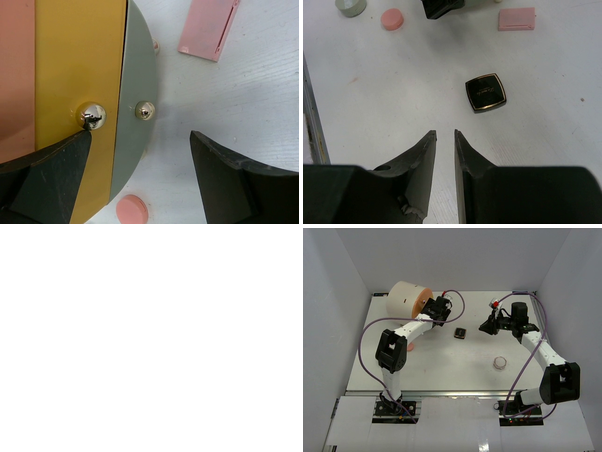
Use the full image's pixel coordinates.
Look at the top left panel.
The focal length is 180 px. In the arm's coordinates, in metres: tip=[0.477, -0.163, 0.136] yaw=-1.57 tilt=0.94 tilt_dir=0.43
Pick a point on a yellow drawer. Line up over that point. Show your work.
Yellow drawer: at (80, 70)
Going straight down, the gripper lands at: (185, 121)
Offset right in the picture ≈ -0.029 m
Offset up in the picture ≈ 0.049 m
Picture right, in the arm's axes = (cos(yaw), sin(yaw)) = (cos(-1.57), sin(-1.57)) = (0.001, -1.000)
Picture up, in the arm's axes = (-sin(yaw), cos(yaw)) = (1.000, 0.001)
Move = offset right · picture right + offset up · picture up = -0.029 · (0.001, -1.000) + 0.049 · (1.000, 0.001) = (0.049, 0.029) m
New position = tip + move = (0.477, -0.163) + (0.049, 0.029) = (0.526, -0.134) m
Distance to move = √(0.049² + 0.029²) = 0.057 m
Lined up before the move (within 0.02 m)? 0.057 ≥ 0.02, so no
